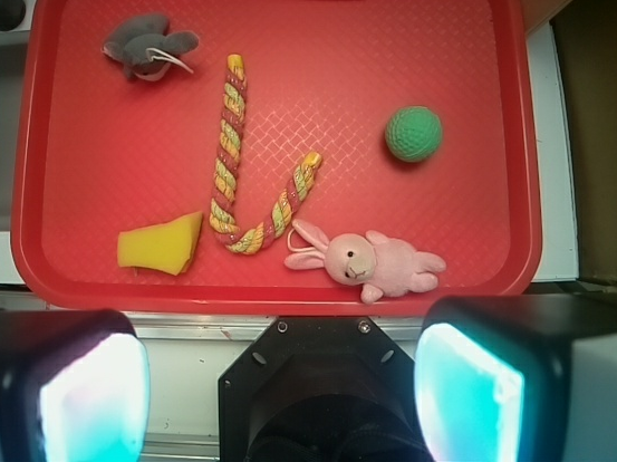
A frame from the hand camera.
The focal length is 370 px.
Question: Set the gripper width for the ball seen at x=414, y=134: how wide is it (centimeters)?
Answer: 4.1

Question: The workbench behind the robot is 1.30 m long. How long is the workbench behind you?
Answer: 1.30 m

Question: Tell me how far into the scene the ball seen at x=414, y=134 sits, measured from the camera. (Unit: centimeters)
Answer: 26.5

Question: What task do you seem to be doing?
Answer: Picking up small toys

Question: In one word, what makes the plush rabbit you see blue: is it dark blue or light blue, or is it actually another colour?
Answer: Pink

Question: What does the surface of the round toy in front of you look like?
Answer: It is covered in small dimples, like a golf ball.

